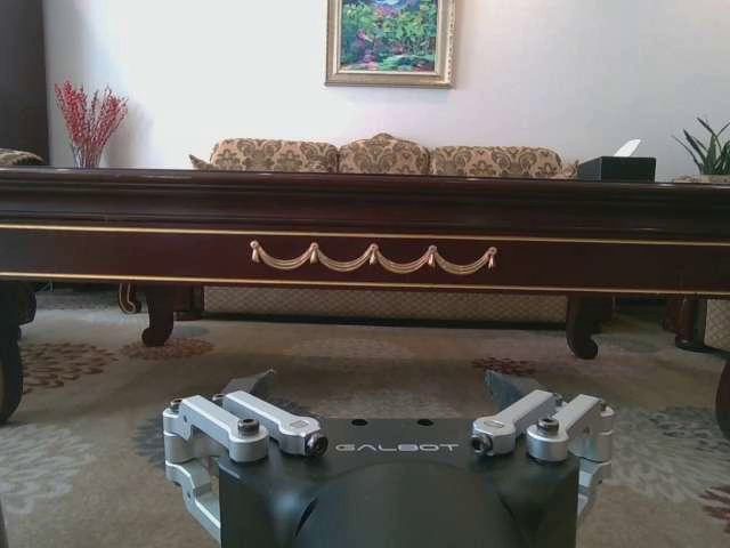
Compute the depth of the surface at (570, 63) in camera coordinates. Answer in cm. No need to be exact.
279 centimeters

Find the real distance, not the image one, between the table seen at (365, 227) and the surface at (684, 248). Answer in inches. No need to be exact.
23 inches

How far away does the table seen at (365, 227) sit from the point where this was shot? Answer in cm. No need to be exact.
82 centimeters

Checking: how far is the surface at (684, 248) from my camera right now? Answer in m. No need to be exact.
0.82 meters

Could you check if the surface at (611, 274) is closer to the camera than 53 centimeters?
No

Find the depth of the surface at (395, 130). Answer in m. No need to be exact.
2.85 meters

